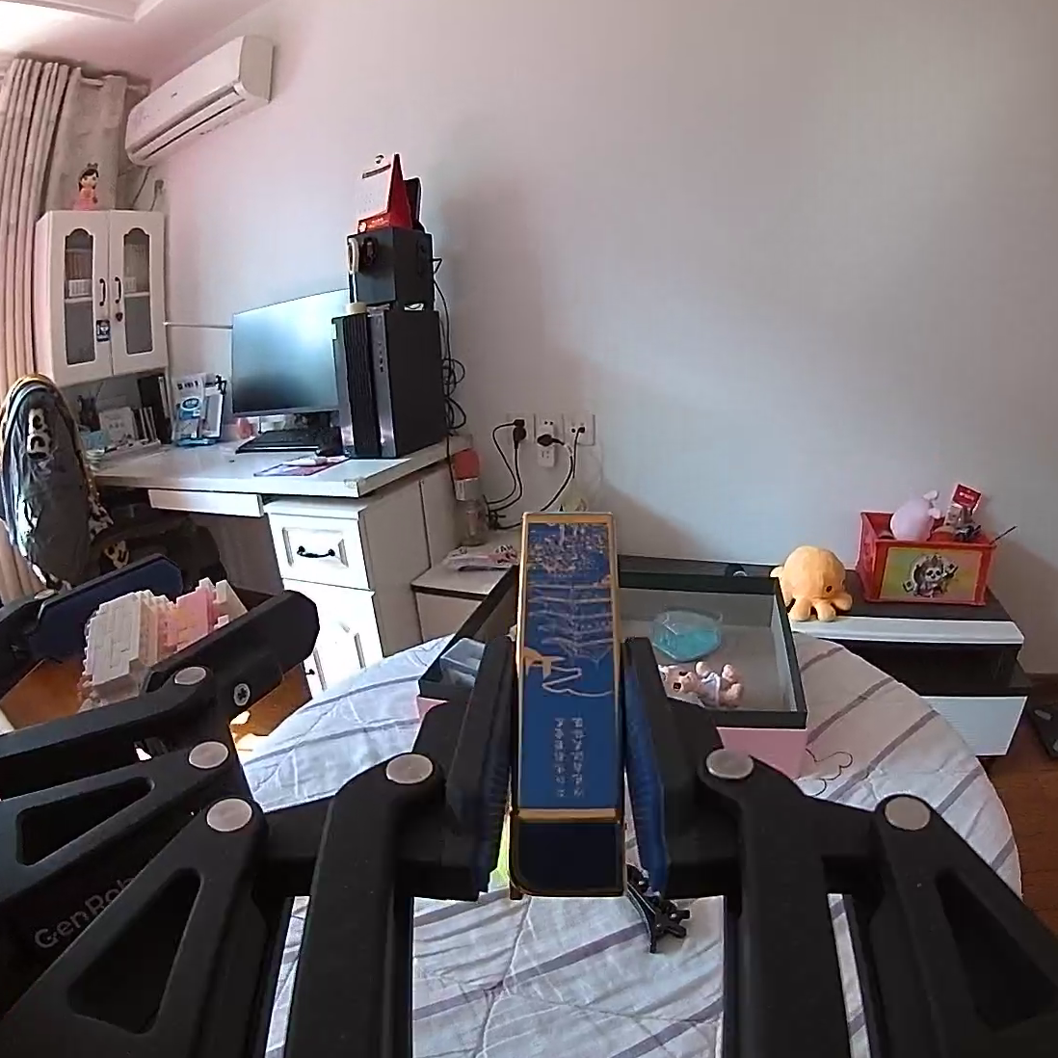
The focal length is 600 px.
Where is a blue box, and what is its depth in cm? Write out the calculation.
Location: (568, 688)
Edges: (518, 705), (621, 705)
Apparent size = 621 - 518 = 103 px
Real size ≈ 1.7 cm
Depth = focal length × real size / apparent size = 600 × 1.7 / 103 = 9.9 cm
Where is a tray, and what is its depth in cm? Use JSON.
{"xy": [787, 654], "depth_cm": 45.3}
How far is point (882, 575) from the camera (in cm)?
125.2
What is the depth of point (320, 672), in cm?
144.0
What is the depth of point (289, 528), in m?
1.318
